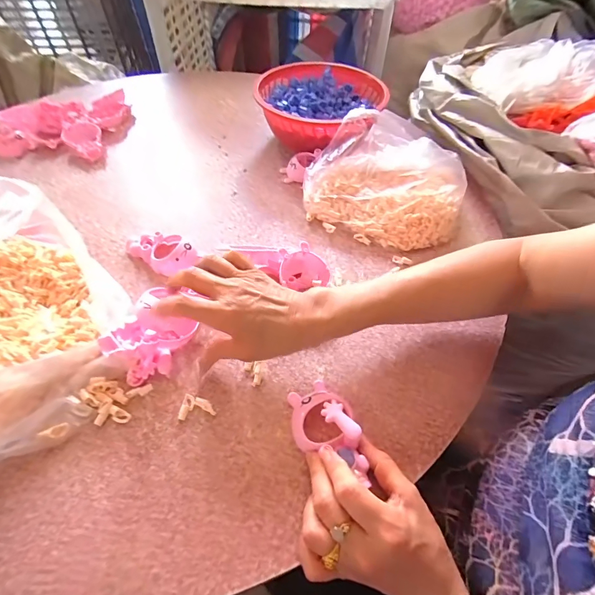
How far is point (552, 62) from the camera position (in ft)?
2.363

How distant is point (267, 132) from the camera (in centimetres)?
65.7

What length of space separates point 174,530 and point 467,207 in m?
0.558

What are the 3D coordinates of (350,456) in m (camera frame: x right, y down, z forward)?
(0.045, 0.137, 0.304)

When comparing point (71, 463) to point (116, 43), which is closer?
point (71, 463)

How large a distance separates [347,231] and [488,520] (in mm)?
356

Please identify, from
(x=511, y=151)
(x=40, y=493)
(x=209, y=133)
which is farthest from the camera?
(x=209, y=133)

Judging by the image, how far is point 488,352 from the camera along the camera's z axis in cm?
38.6

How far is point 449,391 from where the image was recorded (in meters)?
0.358

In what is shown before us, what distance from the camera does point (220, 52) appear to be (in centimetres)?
129.1

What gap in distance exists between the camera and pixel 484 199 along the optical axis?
56.2 centimetres

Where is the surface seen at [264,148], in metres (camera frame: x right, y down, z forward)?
(-0.060, -0.271, 0.634)

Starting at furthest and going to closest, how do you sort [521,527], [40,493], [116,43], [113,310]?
1. [116,43]
2. [113,310]
3. [40,493]
4. [521,527]

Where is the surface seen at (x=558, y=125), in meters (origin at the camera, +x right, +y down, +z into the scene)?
(0.496, -0.327, 0.655)

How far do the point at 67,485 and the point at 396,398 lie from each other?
0.993ft

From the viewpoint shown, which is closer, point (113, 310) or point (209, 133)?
point (113, 310)

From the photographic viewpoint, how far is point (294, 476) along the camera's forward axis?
0.999 feet

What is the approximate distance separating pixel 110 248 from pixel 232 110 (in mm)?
437

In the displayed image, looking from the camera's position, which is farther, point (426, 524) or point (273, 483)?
point (273, 483)

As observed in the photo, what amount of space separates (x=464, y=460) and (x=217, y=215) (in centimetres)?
69.0

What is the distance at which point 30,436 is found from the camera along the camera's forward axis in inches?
12.12

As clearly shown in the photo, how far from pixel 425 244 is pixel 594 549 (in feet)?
1.159

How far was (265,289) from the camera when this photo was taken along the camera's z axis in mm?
330
